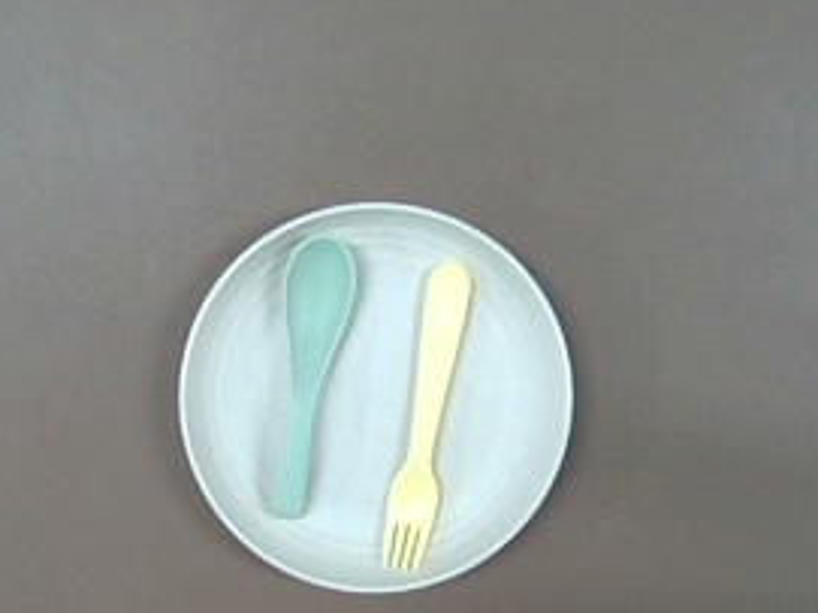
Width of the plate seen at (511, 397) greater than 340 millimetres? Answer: No
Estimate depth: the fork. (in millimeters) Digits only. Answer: 602
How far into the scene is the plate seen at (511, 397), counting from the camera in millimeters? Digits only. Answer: 614
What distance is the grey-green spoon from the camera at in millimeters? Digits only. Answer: 598
